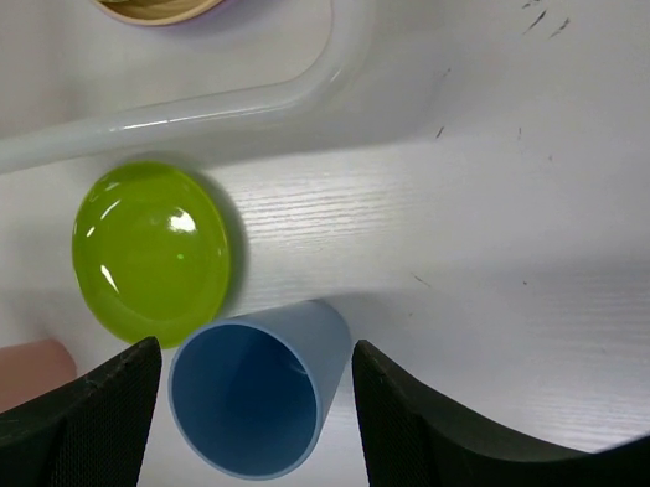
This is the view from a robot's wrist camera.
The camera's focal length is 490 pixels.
- Left/right offset of the lime green plate located at (151, 249) with respect to the end effector?
A. right 95 millimeters
B. left 95 millimeters
- B
- How far apart are the fingertips and the blue cup located at (253, 377)?
A. 323 millimeters
B. 183 millimeters
- B
- Along the gripper's pointing direction, would the lime green plate located at (151, 249) lie beyond a 90 millimeters advance?
A. No
B. Yes
- B
